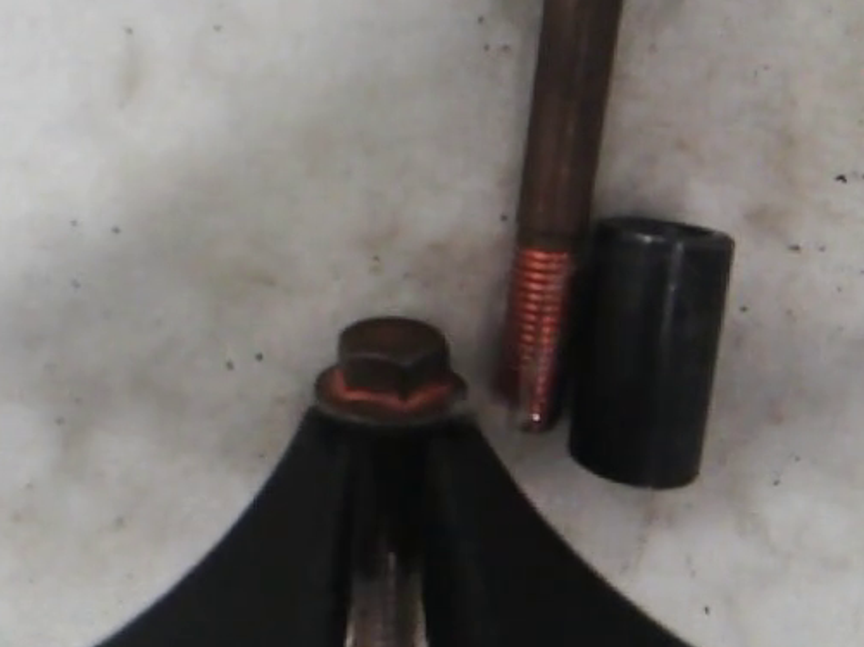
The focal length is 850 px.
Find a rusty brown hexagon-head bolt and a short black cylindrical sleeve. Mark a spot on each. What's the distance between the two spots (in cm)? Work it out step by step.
Rusty brown hexagon-head bolt: pixel (392, 371), depth ≈ 11.0 cm
Short black cylindrical sleeve: pixel (651, 352), depth ≈ 11.1 cm
Offset in the image plane ≈ 3.4 cm
Depth offset = 11.1 − 11.0 = 0.1 cm
Straight-line distance = √(offset in the image plane² + depth offset²) = √(3.4² + 0.1²) = 3.4 cm
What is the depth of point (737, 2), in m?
0.118
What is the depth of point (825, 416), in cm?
13.2
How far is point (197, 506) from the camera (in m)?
0.124
